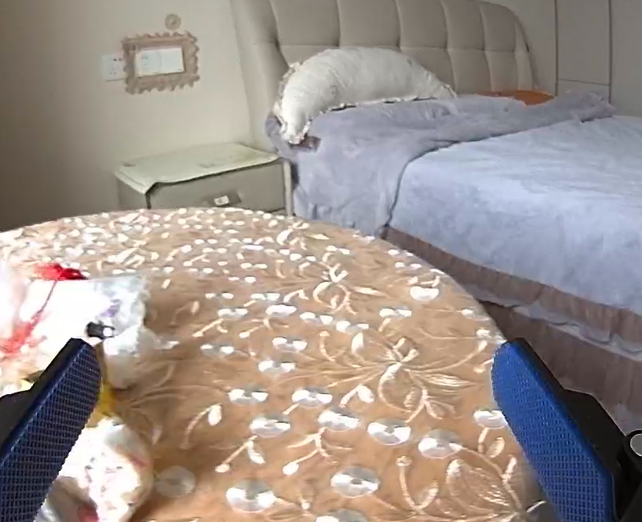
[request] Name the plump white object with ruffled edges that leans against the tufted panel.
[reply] A pillow
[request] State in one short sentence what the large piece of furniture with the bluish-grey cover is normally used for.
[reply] It is normally used for sleeping on.
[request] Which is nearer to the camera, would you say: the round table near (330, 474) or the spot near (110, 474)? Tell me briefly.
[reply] The spot near (110, 474) is closest.
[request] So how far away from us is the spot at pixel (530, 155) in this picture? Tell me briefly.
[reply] I'd estimate 115.1cm.
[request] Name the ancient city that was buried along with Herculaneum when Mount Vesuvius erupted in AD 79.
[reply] Pompeii
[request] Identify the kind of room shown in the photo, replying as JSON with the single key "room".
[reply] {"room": "bedroom"}
